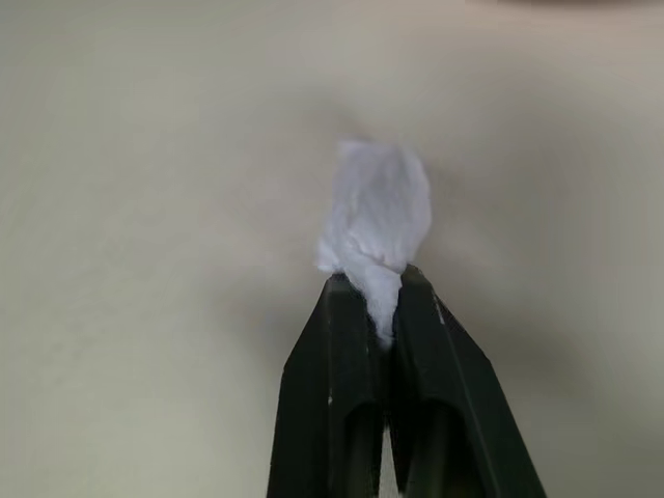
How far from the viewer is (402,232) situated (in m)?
0.085

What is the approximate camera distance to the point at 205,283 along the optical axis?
108 mm

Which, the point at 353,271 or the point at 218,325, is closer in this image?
the point at 353,271

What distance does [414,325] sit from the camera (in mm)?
67

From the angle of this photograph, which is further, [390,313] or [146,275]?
[146,275]

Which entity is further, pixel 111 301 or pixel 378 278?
pixel 111 301

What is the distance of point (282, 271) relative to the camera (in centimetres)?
10.2

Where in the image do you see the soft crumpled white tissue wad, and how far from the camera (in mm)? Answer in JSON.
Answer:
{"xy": [376, 223], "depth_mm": 84}

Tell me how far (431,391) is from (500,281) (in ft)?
0.131

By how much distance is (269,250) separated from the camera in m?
0.105

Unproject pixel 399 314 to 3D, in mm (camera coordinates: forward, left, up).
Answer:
(69, -12, -11)

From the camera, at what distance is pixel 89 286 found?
11.2 cm

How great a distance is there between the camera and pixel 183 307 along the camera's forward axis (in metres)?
0.107

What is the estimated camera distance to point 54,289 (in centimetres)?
11.2

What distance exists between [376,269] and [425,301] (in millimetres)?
11

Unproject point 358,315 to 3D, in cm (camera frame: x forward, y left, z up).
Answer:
(6.7, -0.5, -1.1)

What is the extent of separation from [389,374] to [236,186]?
2.78 inches

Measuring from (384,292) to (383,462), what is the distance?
3.3cm
